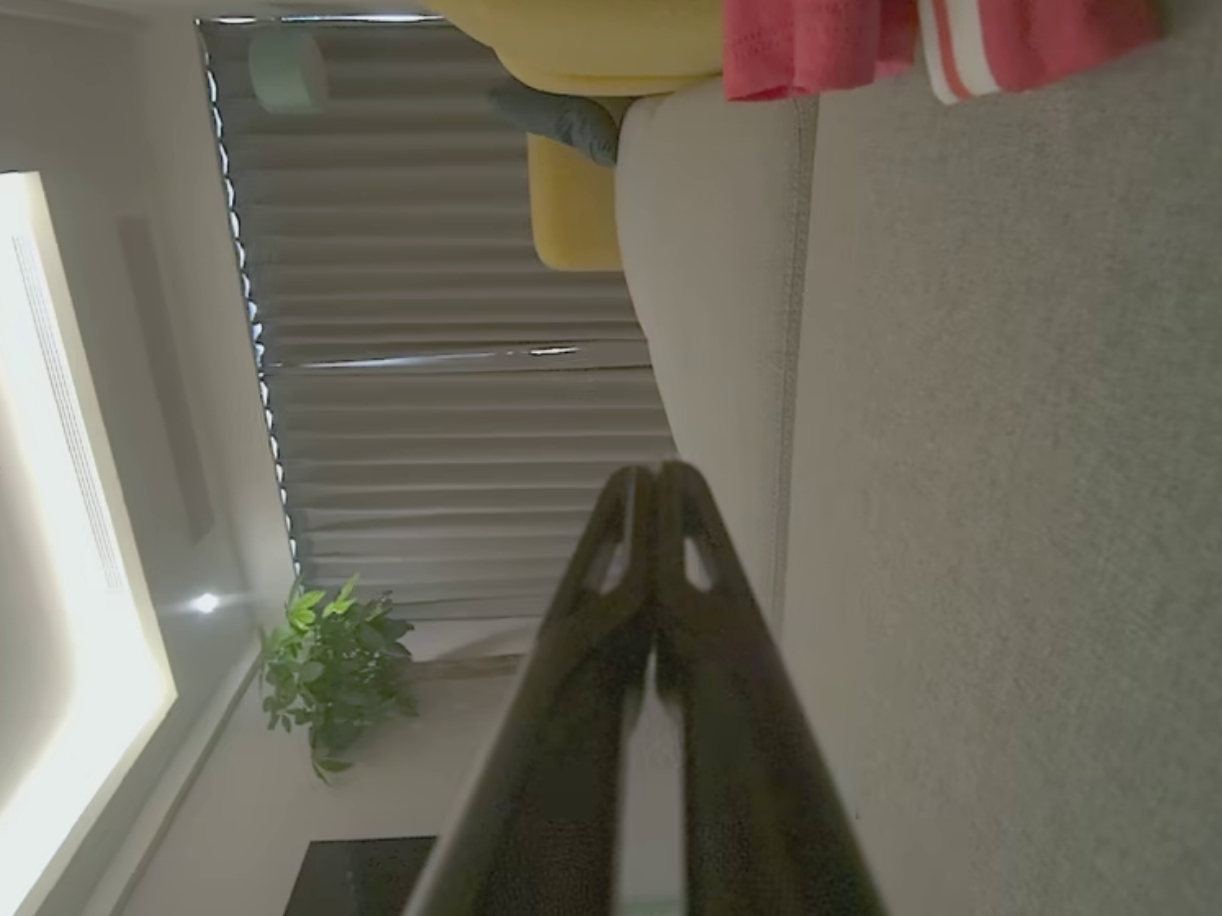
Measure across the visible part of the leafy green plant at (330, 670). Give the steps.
True span ≈ 73.5 cm
Opposite edges: (268, 721), (396, 619)
Span in pixels = √((396 - 268)² + (721 - 619)²) = 164 px
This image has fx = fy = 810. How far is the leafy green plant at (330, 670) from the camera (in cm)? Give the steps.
Depth = focal length · true span / span in pixels = 810 · 73.5 / 164 = 363.0 cm
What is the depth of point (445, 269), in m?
3.797
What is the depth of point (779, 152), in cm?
62.1
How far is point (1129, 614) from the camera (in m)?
0.165
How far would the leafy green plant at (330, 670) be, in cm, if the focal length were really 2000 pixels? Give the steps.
Depth = focal length · true span / span in pixels = 2000 · 73.5 / 164 = 896.3 cm
